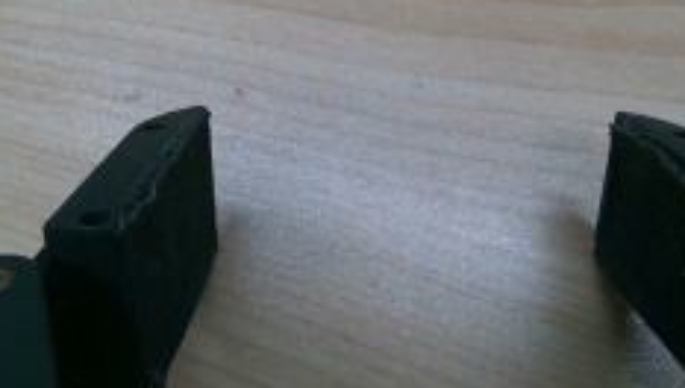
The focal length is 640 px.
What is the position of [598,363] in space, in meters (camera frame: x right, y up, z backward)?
(0.039, -0.026, -0.100)

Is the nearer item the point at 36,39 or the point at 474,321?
the point at 474,321

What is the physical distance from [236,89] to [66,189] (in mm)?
35

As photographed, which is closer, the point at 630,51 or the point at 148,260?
the point at 148,260

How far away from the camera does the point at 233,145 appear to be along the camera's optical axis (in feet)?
0.380

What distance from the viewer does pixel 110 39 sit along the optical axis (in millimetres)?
125

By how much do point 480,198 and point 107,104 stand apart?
0.232ft

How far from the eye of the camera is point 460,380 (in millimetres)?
99

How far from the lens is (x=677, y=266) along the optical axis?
76mm

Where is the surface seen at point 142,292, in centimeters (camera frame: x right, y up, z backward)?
(-2.1, -1.0, -7.0)

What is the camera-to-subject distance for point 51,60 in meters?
0.124

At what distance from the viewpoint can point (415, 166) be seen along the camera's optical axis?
0.372ft

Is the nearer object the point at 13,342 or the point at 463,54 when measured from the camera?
the point at 13,342

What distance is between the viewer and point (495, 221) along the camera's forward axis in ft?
0.358

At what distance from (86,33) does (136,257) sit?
0.076 meters

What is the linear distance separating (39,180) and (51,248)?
53 mm

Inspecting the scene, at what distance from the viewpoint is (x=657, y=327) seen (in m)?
0.081

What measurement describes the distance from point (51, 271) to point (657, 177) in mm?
71

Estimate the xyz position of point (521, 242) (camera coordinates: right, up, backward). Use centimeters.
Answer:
(3.0, -0.8, -10.8)

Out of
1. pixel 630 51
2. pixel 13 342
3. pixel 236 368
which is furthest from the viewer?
pixel 630 51

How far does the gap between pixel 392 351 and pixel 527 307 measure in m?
0.023

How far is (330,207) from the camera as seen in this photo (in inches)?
4.36

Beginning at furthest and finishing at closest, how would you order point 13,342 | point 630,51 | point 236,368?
point 630,51
point 236,368
point 13,342
